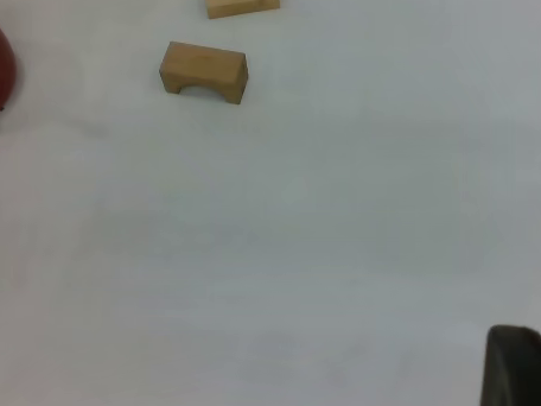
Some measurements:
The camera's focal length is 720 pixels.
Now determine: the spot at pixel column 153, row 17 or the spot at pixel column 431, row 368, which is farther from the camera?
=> The spot at pixel column 153, row 17
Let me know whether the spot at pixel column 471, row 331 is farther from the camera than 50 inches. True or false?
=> False
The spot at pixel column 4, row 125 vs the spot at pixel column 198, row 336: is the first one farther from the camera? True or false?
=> True
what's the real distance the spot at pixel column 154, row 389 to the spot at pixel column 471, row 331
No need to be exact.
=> 8 inches
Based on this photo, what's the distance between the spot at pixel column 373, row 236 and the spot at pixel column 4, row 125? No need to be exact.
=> 11 inches
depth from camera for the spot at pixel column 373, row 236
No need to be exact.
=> 20 inches
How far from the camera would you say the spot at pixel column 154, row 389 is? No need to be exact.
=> 18 inches
